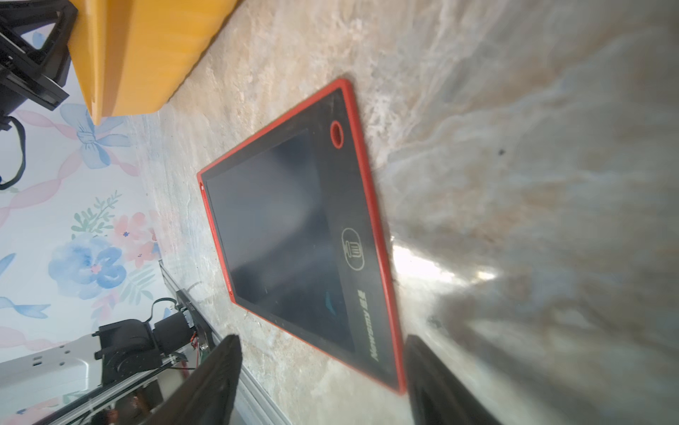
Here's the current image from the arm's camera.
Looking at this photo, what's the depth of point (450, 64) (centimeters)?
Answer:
about 7.7 centimeters
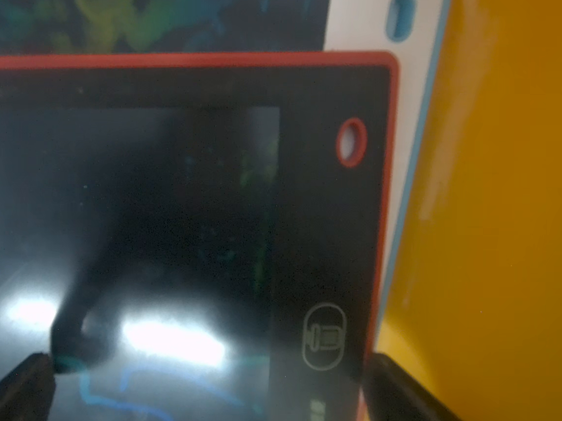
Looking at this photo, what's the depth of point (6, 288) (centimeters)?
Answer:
about 8.2 centimeters
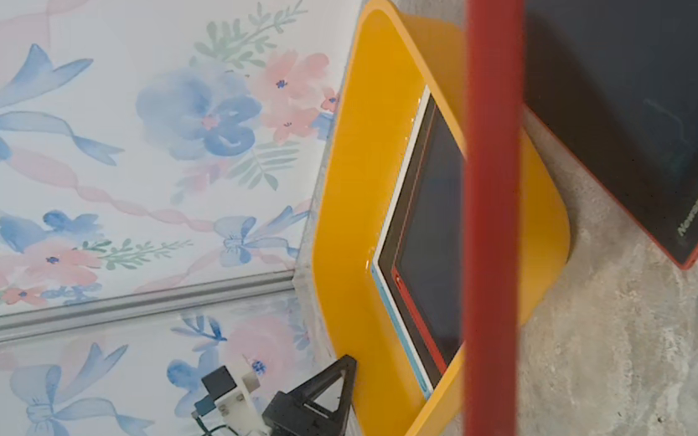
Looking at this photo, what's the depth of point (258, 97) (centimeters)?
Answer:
about 78.4 centimeters
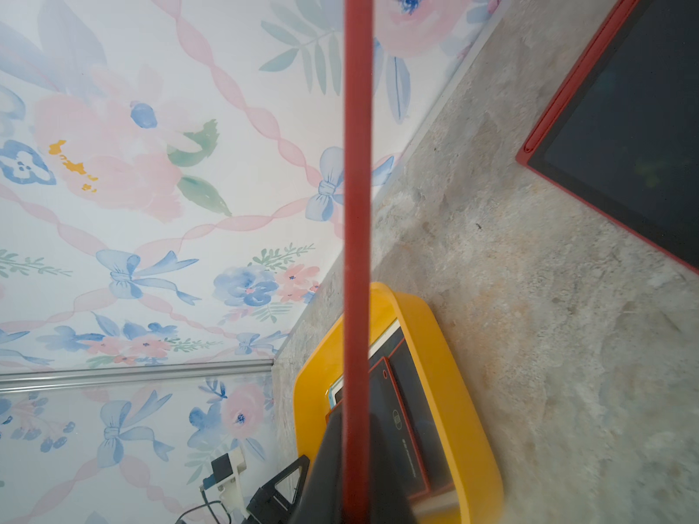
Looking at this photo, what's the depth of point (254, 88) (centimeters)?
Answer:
about 38.0 centimeters
